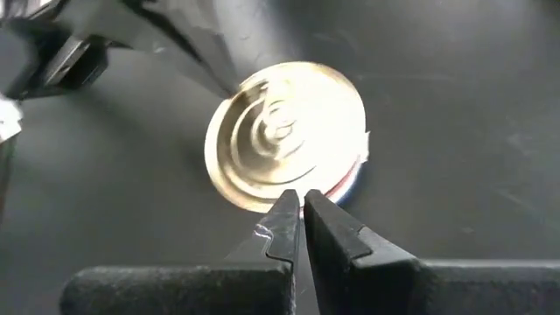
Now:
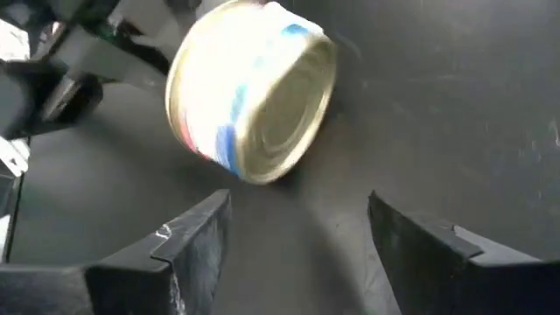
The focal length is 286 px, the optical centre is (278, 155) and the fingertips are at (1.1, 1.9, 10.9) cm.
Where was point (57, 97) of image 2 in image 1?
[62, 58]
